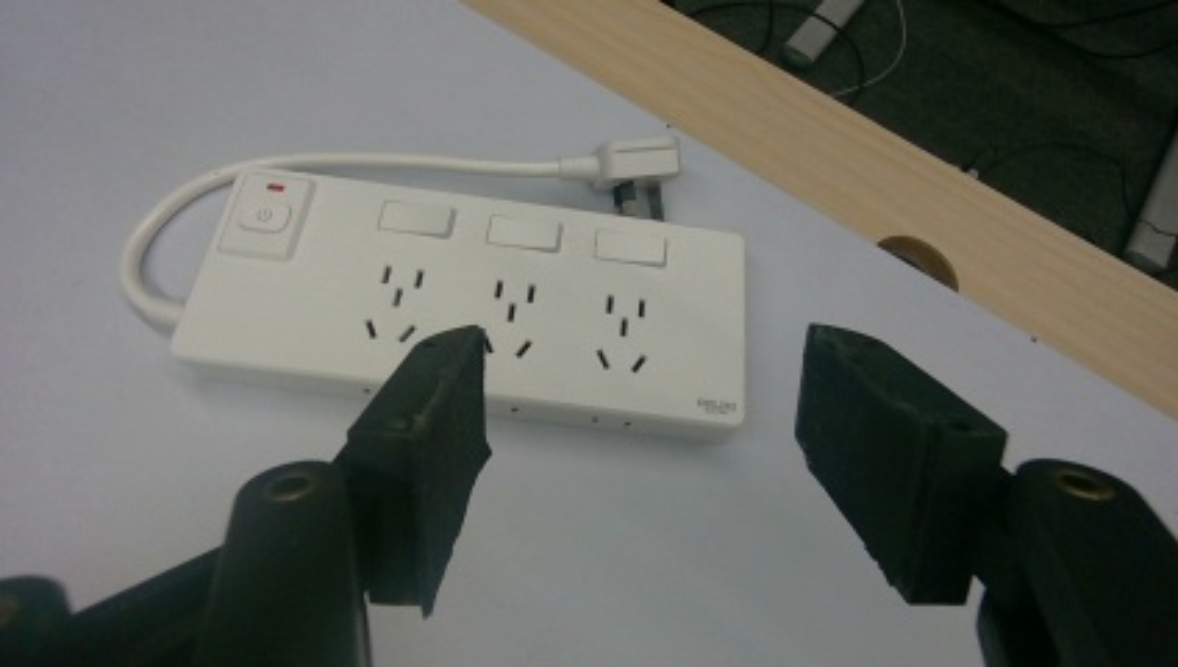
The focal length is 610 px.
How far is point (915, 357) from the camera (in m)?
0.27
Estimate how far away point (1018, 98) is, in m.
1.21
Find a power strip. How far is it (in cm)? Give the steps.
Pixel: (354, 265)
Edges: (203, 266), (742, 341)
Apparent size = √((742 − 203)² + (341 − 266)²) = 544 px
Physical size ≈ 21.1 cm
Distance = focal length × physical size / apparent size = 610 × 21.1 / 544 = 23.7 cm
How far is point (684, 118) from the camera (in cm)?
33.9
